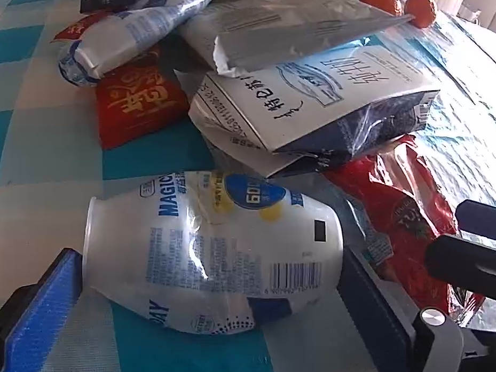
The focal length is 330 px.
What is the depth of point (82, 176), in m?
0.15
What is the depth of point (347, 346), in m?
0.11
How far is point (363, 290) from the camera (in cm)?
8.7
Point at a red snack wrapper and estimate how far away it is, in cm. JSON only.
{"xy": [136, 100], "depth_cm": 16.3}
